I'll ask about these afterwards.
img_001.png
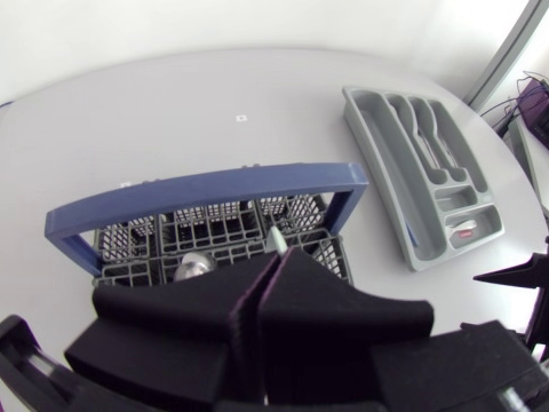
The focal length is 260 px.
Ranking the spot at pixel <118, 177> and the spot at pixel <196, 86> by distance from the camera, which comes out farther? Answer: The spot at pixel <196, 86>
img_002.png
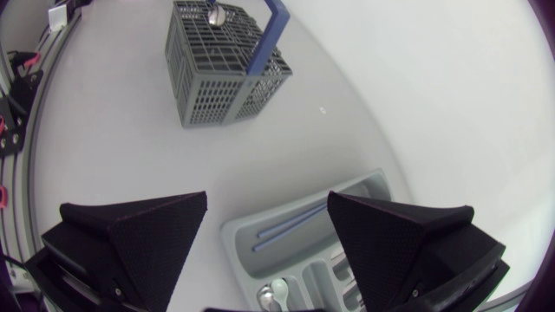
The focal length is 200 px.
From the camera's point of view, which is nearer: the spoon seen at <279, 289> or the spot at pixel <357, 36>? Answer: The spoon seen at <279, 289>
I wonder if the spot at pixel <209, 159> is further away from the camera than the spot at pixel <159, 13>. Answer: Nope
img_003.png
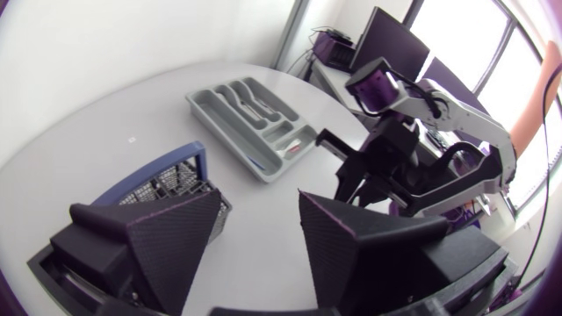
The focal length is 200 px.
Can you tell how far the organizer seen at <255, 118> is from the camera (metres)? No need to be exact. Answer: 0.61 m
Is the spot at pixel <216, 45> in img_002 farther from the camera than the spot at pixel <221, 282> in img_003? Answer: Nope
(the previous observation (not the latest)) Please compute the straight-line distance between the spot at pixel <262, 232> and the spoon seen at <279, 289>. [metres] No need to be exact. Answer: 0.09 m
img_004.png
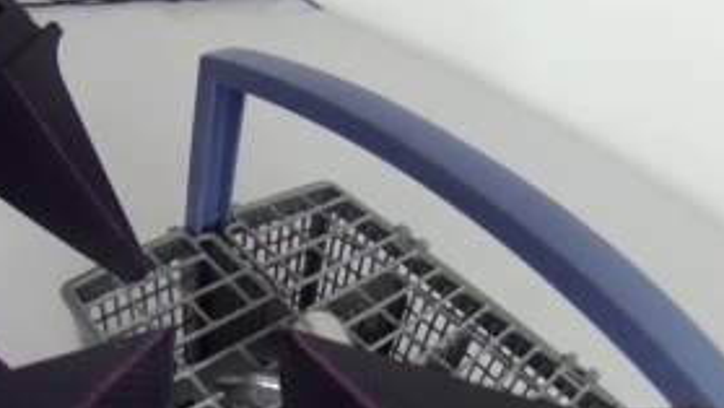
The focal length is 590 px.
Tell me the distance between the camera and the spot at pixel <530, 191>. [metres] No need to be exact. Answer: 0.14 m
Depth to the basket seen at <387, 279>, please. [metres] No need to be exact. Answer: 0.25 m
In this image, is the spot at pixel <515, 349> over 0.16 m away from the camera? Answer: Yep
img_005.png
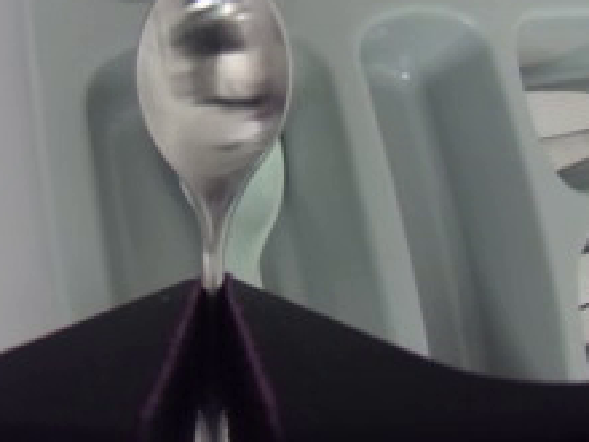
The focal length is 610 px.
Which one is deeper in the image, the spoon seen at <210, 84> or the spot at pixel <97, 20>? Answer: The spot at pixel <97, 20>
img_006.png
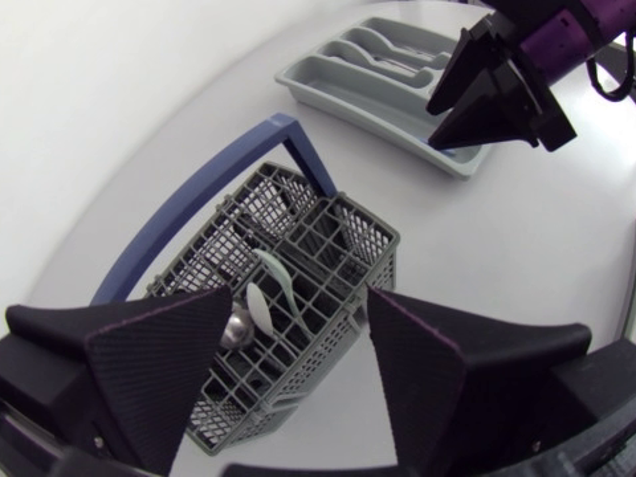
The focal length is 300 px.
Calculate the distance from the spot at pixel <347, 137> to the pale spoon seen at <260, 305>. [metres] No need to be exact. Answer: 0.32 m
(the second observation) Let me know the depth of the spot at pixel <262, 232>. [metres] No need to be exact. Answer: 0.26 m
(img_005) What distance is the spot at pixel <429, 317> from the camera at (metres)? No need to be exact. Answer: 0.17 m
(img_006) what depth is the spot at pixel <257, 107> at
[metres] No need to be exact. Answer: 0.52 m
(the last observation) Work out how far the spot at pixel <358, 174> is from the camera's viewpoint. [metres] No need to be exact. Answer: 0.39 m
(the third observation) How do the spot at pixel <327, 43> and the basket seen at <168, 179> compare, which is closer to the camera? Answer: The basket seen at <168, 179>
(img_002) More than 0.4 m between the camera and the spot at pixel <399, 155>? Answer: Yep
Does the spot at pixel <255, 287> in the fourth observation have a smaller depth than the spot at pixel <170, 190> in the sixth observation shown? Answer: Yep
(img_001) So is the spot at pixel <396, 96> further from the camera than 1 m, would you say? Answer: Nope
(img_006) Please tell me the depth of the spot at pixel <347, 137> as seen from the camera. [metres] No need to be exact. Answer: 0.43 m
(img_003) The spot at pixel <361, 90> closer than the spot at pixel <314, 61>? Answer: Yep
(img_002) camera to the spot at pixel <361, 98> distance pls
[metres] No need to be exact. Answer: 0.66 m
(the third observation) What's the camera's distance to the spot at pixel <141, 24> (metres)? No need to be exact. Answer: 0.47 m
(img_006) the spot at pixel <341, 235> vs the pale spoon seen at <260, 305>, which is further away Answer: The spot at pixel <341, 235>
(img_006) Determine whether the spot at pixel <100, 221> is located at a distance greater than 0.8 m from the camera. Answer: Nope
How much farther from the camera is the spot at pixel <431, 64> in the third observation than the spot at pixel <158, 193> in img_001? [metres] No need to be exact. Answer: 0.99 m
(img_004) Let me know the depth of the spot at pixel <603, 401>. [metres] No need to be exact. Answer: 0.21 m
